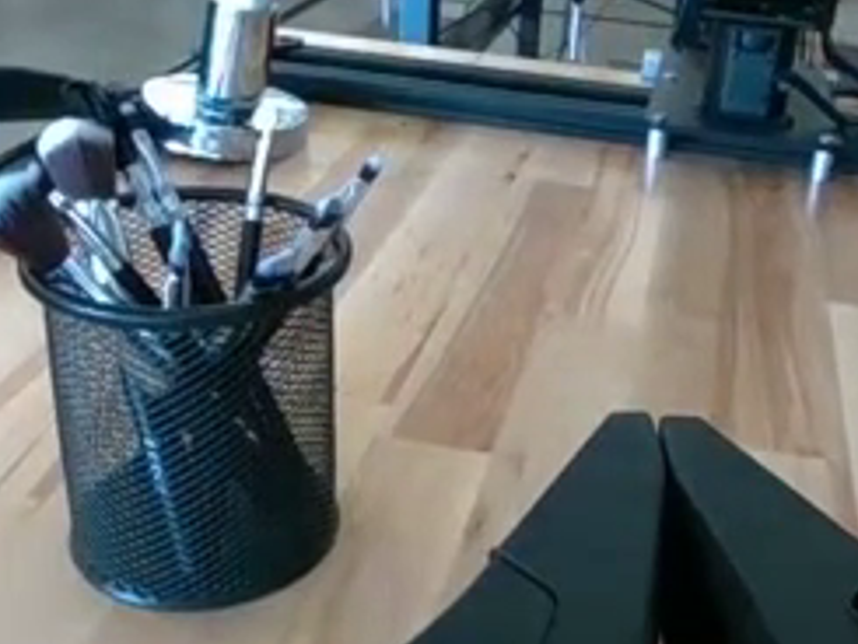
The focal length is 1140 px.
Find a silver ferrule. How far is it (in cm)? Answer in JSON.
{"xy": [236, 54], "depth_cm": 65.1}
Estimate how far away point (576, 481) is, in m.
0.09
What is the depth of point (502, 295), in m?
0.53
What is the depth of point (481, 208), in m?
0.62
